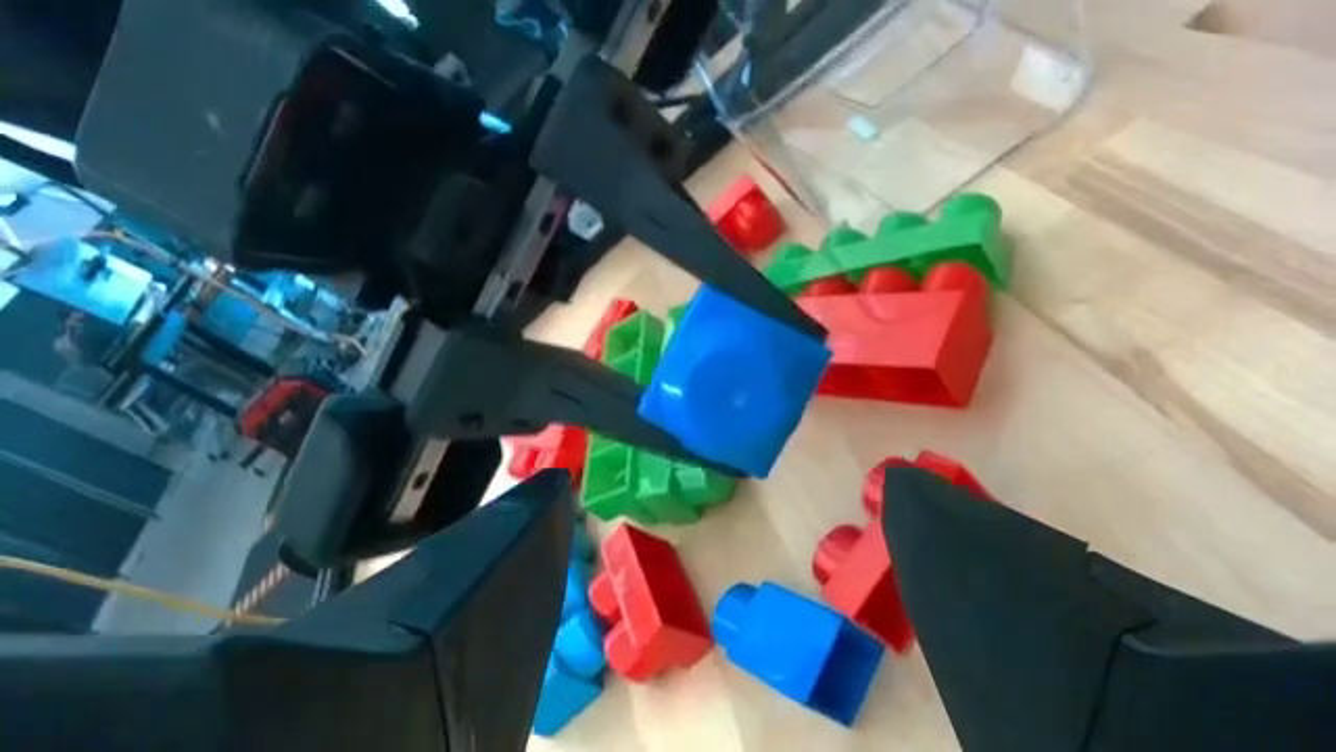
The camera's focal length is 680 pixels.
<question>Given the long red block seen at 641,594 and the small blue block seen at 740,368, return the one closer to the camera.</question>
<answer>small blue block</answer>
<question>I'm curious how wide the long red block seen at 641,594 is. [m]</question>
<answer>0.042</answer>
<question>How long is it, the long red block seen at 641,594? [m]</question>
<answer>0.069</answer>
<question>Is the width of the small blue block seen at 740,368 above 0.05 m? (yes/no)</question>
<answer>no</answer>
